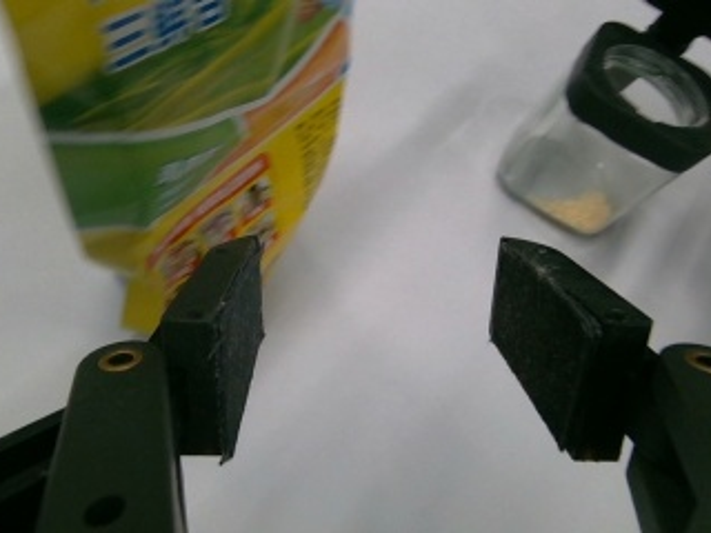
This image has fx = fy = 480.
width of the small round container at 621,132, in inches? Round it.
3 inches.
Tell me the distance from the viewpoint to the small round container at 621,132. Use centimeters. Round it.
23 centimeters.
